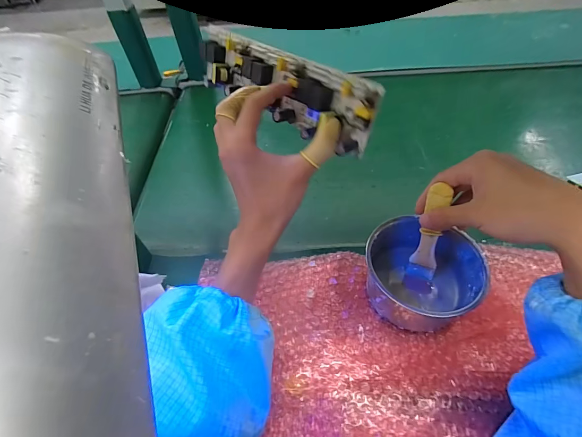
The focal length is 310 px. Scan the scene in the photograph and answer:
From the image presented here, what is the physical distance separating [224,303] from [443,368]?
23.4 centimetres

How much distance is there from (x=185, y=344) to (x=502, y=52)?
103.5 centimetres

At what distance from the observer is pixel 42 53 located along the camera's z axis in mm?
170

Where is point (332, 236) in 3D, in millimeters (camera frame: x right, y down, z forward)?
(63, 27, 471)

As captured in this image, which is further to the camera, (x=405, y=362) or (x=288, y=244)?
(x=288, y=244)

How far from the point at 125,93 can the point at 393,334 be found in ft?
2.505

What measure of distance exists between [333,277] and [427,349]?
0.124 metres

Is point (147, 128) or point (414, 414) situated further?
point (147, 128)

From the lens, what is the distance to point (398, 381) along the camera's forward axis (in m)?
0.317

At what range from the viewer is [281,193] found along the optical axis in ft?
0.900

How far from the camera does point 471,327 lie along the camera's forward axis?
0.353 meters

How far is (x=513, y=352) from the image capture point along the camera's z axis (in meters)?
0.318

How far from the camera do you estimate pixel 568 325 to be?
0.201 metres

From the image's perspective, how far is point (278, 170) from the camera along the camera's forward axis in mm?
268

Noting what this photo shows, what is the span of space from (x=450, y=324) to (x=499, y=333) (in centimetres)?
4.8

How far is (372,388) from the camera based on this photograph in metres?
0.313

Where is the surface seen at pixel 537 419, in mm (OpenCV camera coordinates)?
(177, 144, 223)

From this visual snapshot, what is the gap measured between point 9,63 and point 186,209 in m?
0.384

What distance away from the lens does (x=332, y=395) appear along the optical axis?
307 mm

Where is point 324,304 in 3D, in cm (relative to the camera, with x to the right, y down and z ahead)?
(3.8, 9.8, 35.4)

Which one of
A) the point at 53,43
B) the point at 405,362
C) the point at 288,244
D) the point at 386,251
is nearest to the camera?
the point at 53,43

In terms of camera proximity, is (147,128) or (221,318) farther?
(147,128)

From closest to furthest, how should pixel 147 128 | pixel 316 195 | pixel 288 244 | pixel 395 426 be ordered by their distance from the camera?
pixel 395 426 → pixel 288 244 → pixel 316 195 → pixel 147 128
